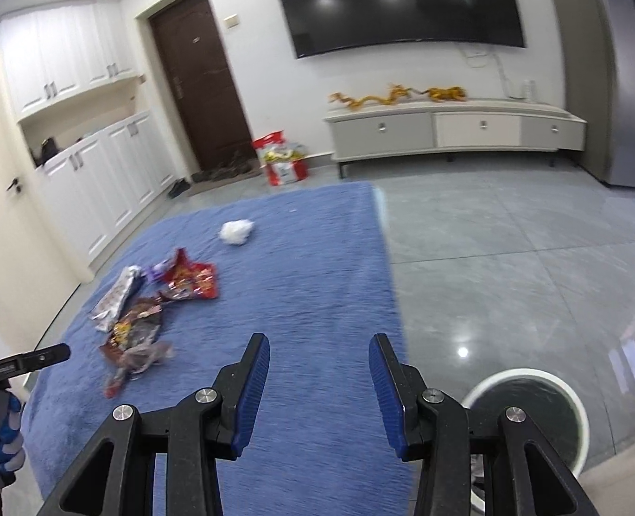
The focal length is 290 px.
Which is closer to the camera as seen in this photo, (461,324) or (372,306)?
(372,306)

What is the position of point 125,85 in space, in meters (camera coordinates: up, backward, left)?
(1.732, -1.974, 1.892)

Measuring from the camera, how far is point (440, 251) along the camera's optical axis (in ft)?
3.33

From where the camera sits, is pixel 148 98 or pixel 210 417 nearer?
pixel 210 417

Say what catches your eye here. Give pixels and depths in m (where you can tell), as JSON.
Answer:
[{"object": "round white bin", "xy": [550, 410]}, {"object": "red bag", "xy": [280, 162], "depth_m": 1.814}, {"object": "low TV cabinet", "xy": [451, 131], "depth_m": 1.438}]

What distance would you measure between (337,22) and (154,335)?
1854 mm

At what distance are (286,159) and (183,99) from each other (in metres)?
1.61

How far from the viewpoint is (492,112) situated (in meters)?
1.30

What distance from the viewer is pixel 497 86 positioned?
1384 mm

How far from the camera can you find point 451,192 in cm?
134.2

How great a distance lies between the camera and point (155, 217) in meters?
2.21

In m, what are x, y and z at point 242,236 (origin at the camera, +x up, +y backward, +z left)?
(0.034, -0.438, 0.117)

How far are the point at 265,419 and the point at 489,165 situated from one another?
6.151ft

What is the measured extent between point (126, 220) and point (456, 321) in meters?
2.44

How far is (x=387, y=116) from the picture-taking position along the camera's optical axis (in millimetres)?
1456

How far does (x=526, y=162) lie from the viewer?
1.47m

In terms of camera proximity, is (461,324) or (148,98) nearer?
(461,324)

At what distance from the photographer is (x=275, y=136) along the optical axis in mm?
1730
